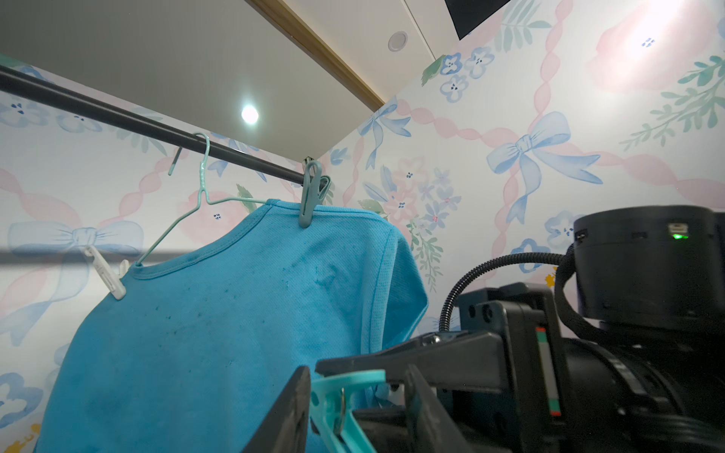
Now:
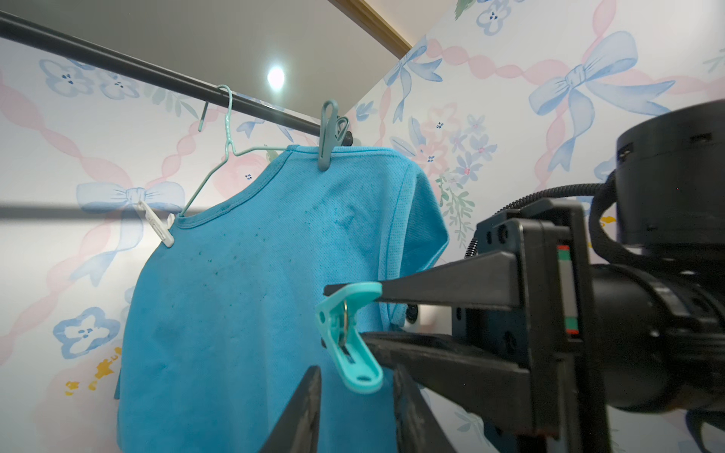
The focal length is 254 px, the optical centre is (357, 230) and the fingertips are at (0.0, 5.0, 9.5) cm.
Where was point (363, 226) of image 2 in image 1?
[344, 287]
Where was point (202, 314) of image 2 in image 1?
[153, 381]
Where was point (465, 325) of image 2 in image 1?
[452, 398]
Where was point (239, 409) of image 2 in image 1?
out of view
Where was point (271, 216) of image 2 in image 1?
[244, 272]
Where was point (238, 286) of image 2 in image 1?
[200, 349]
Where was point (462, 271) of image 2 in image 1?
[454, 351]
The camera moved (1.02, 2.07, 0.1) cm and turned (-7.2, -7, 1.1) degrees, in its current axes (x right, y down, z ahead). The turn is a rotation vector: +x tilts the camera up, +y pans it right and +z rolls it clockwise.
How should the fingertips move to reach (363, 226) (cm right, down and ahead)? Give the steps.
In image 1: (344, 287)
Lens distortion: small, but non-square pixels can throw off triangulation
Estimated depth ≈ 23.5 cm
Right of the camera = (x - centre x) × depth / focal length = (363 - 357) × 23.5 / 254 = 0.6 cm
Down from the camera = (y - centre y) × depth / focal length = (226 - 230) × 23.5 / 254 = -0.4 cm
From the fingertips = (right, down, depth) - fingertips = (0.6, -0.4, 23.5) - (0.0, 5.0, 9.5) = (0.6, -5.4, 14.0) cm
If I closed now, would that point be between the fingertips? no
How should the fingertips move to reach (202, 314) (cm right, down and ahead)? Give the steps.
In image 1: (153, 381)
Lens distortion: small, but non-square pixels can throw off triangulation
Estimated depth ≈ 28.2 cm
Right of the camera ≈ -17.2 cm
Down from the camera ≈ 8.8 cm
From the fingertips = (right, down, depth) - fingertips = (-17.2, 8.8, 28.2) - (0.0, 5.0, 9.5) = (-17.2, 3.8, 18.7) cm
If I closed now, would that point be between the fingertips? no
